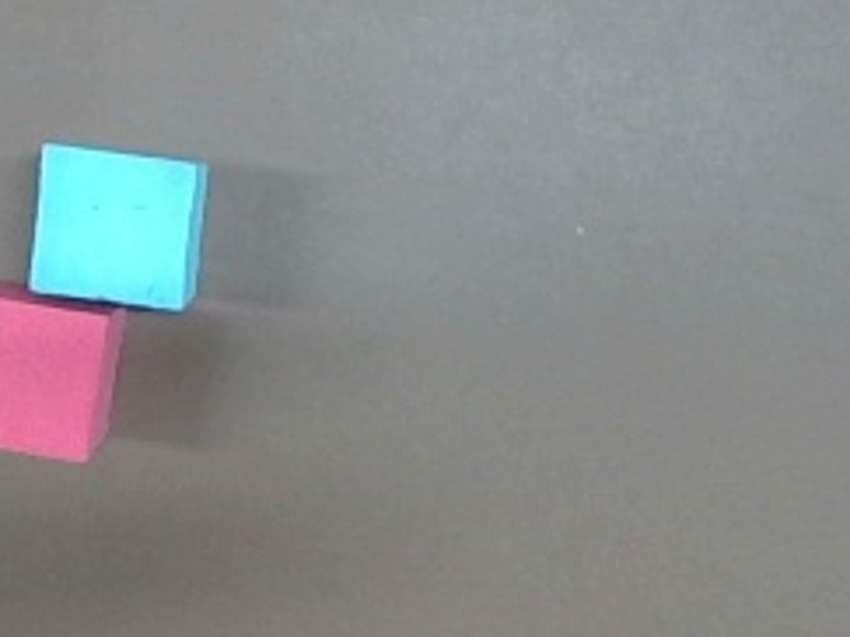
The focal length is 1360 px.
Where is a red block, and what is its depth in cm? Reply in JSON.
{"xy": [36, 358], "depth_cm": 53.6}
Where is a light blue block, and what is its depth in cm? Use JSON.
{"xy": [120, 218], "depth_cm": 53.1}
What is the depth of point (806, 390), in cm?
59.8
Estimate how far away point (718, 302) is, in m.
0.594
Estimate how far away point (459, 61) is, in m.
0.581
